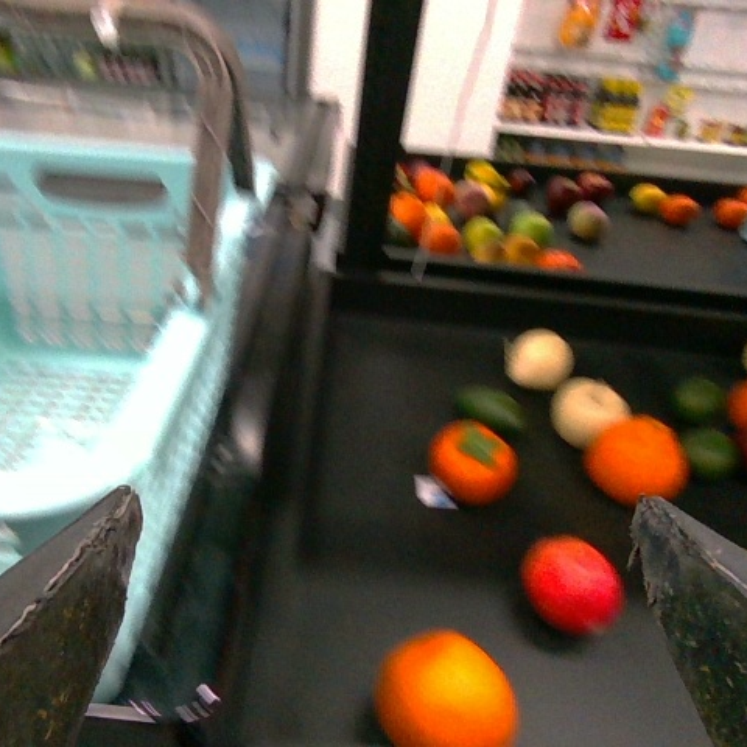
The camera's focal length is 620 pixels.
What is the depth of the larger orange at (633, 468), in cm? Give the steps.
Real size ~ 11.0 cm
Edges: (607, 495), (673, 429)
Size in pixels = sqrt((673 - 607)**2 + (495 - 429)**2) = 93 px
Distance = focal length * real size / size in pixels = 620 * 11.0 / 93 = 73.3 cm
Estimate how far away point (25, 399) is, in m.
0.484
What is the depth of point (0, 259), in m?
0.496
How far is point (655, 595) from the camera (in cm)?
9.4
